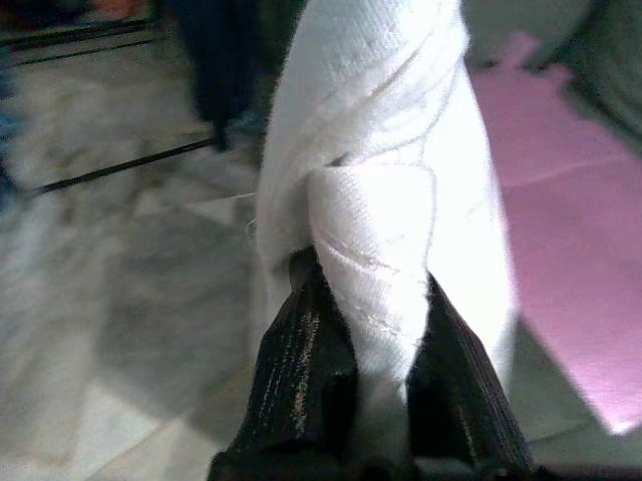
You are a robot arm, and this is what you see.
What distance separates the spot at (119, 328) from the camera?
roughly 33 inches
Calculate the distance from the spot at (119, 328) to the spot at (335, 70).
roughly 35 inches
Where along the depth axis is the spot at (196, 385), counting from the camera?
roughly 31 inches
